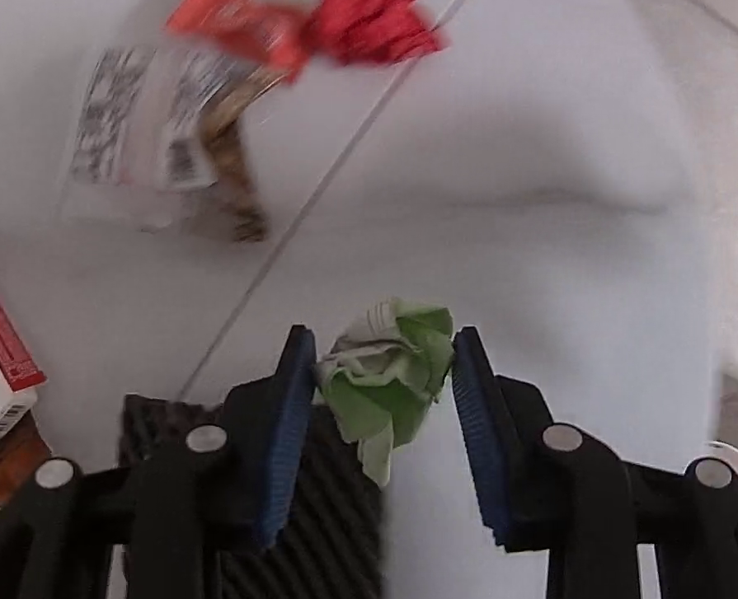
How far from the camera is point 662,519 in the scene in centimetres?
6.6

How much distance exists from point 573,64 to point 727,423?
3.745ft

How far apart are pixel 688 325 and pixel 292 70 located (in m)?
0.238

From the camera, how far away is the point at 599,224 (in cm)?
22.9

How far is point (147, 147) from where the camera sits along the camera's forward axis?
176 millimetres

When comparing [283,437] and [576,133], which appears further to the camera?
[576,133]

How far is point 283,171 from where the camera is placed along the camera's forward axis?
0.220 metres

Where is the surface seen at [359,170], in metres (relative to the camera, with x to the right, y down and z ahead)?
(-0.005, -0.058, 0.224)

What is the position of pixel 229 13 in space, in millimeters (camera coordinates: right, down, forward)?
(-70, -137, 212)

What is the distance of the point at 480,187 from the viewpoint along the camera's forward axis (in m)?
0.228

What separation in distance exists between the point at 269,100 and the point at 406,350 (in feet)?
0.545

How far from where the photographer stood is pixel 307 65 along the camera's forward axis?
0.773 feet

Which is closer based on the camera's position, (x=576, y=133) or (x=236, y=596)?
(x=236, y=596)

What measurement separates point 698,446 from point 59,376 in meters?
0.295

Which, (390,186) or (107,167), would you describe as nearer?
(107,167)

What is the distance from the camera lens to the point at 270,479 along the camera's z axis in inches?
3.05

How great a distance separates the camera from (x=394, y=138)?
0.230 metres

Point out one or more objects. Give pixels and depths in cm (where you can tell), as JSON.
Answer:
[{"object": "red wrapper", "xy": [373, 18], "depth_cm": 20.9}, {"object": "white round table", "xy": [514, 117], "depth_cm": 24.0}, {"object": "clear snack bag", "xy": [167, 133]}]
